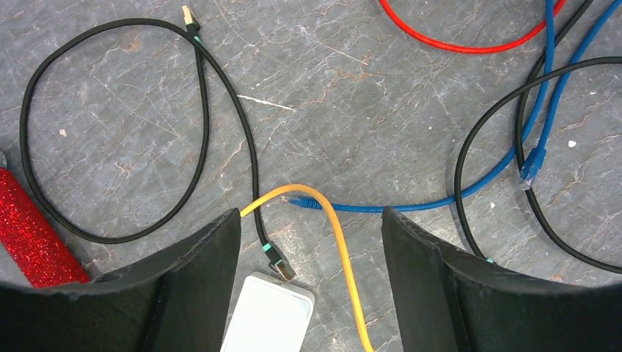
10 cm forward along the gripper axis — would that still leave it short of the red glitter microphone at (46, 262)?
no

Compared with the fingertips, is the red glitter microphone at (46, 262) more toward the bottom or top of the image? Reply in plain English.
The red glitter microphone at (46, 262) is closer to the bottom edge than the fingertips.

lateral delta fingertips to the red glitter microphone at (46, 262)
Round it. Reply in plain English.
Estimate: 26 cm left.

